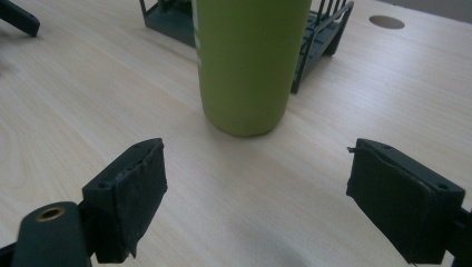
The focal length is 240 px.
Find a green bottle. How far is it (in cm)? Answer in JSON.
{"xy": [249, 31], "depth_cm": 12.9}
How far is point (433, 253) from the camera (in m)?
0.069
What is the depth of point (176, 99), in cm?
22.3
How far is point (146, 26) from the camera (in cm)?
32.4
